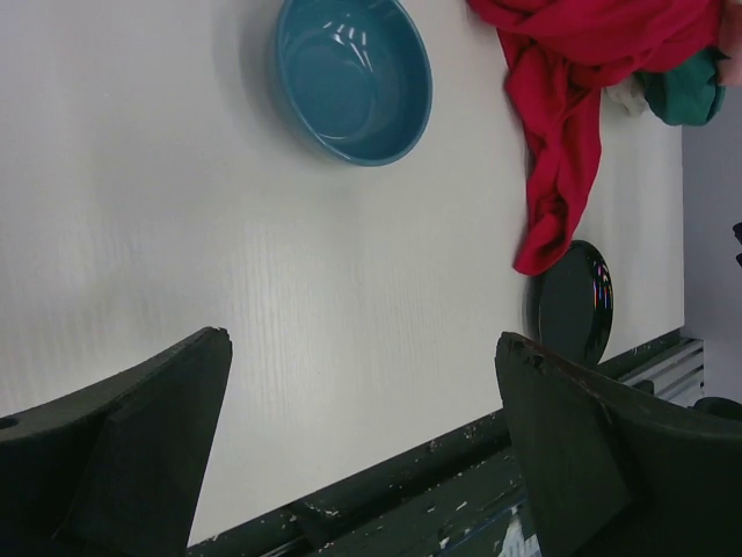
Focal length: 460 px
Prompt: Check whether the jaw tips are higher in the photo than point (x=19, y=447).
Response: Yes

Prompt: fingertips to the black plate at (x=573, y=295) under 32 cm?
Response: No

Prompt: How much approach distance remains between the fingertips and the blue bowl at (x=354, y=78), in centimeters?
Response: 23.1 cm

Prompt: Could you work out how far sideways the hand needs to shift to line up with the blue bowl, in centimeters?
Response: Left by 0.7 cm

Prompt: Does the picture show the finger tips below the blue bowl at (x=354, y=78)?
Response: Yes

